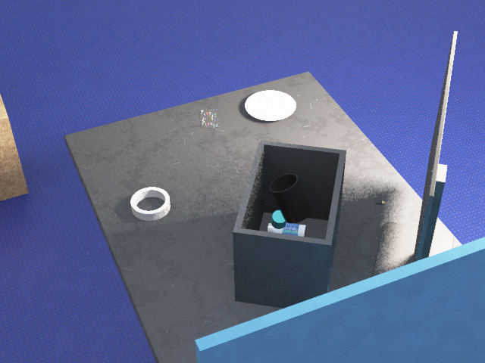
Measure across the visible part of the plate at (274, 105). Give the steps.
Actual span ≈ 14.6 cm
Edges: (245, 105), (295, 105)
Apparent span = 295 - 245 = 50 px
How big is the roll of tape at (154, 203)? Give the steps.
Actual span ≈ 9.6 cm
Edges: (131, 203), (170, 203)
Apparent span = 170 - 131 = 39 px
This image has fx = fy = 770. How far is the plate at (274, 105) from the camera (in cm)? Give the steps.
Distance = focal length · actual span / apparent span = 770 · 14.6 / 50 = 224.8 cm
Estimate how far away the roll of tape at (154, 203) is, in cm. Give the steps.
Distance = focal length · actual span / apparent span = 770 · 9.6 / 39 = 189.5 cm
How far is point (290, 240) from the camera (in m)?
1.549
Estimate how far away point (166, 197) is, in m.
1.931
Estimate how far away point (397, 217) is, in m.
1.903
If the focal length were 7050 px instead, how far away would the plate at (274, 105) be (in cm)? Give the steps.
Distance = focal length · actual span / apparent span = 7050 · 14.6 / 50 = 2058.6 cm
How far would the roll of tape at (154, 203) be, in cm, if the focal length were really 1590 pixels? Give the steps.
Distance = focal length · actual span / apparent span = 1590 · 9.6 / 39 = 391.4 cm
